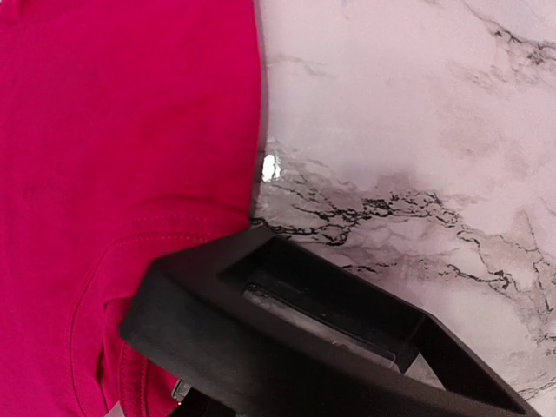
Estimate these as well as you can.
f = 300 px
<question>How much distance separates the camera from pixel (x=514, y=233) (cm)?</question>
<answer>8.8</answer>
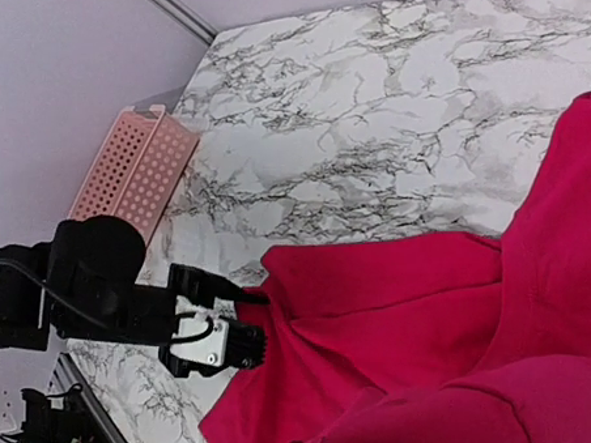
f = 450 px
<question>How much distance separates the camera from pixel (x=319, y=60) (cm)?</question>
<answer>59.3</answer>
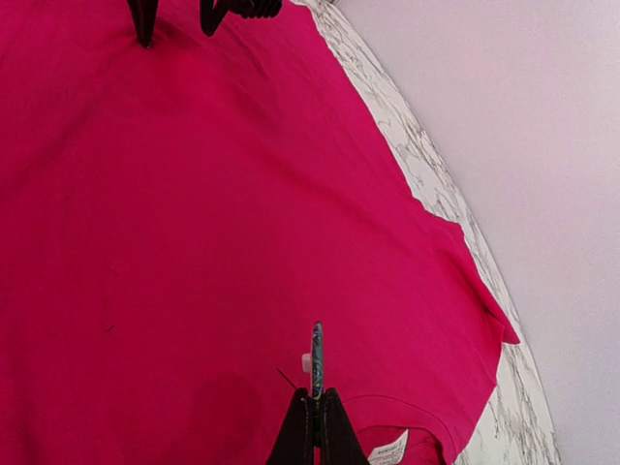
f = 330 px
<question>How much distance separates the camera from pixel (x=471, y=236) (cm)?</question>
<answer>44.9</answer>
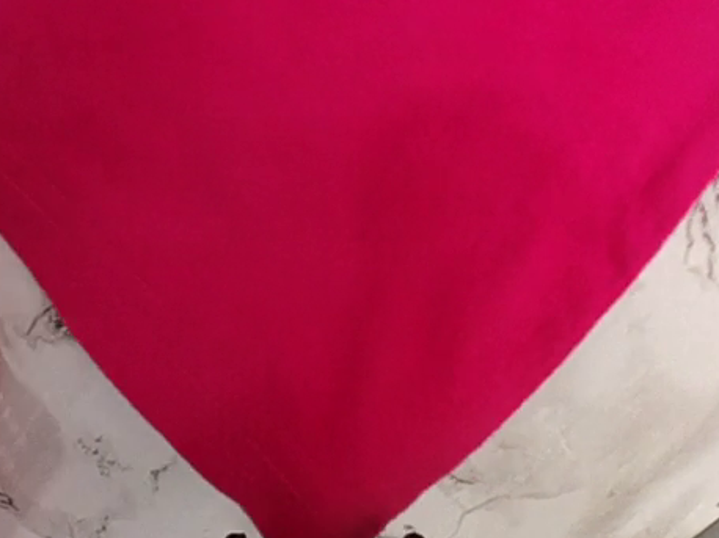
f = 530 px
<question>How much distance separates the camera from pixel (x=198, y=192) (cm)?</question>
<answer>10.5</answer>
